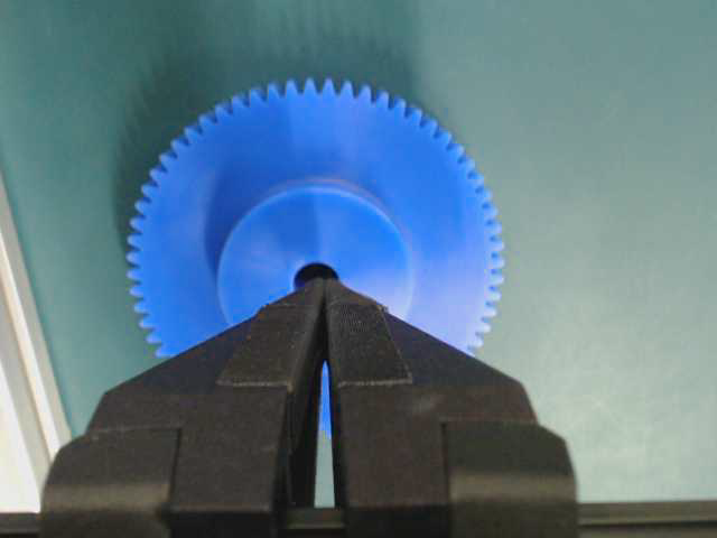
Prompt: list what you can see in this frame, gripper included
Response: blue gear, black gripper fingers, teal surface, whitish strip at the left edge

Prompt: I need the actual distance from the spot at pixel column 338, row 267 to the spot located at column 315, row 224, not the on-screen one.
Response: 1.3 cm

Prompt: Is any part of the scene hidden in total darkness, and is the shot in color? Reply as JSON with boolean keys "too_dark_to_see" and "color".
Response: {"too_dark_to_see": false, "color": true}

Prompt: Let me know the depth of the spot at pixel column 582, row 364.
Response: 22.3 cm

Prompt: Okay, how far behind the spot at pixel column 122, row 393 does the spot at pixel column 58, row 194 sit?
Response: 10.7 cm

Prompt: If I'm looking through this camera, how far away is the spot located at column 315, row 224?
Response: 18.4 cm

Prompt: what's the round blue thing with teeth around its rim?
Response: a plastic gear

